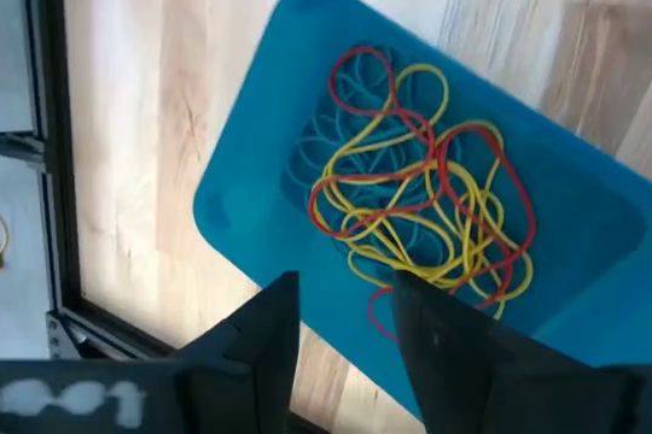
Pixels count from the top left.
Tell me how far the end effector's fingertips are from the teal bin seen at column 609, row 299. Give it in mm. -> 150 millimetres
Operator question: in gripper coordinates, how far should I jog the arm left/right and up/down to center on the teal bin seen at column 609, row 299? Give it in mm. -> right: 130 millimetres and down: 42 millimetres
